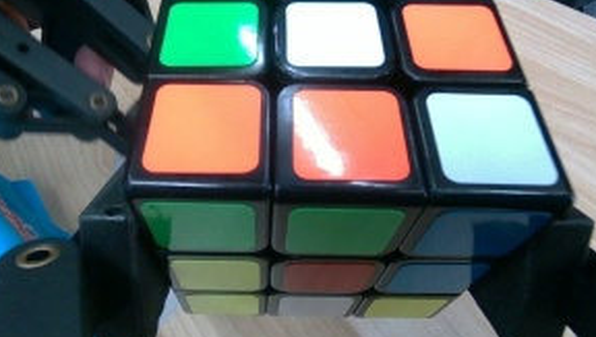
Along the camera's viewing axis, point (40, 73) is 0.112 metres out.
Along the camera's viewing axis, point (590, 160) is 0.271 metres out.
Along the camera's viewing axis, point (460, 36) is 0.063 metres out.
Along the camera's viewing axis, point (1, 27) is 0.111 metres out.
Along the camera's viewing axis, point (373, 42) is 0.061 metres out.
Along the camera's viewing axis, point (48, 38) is 0.152 metres out.
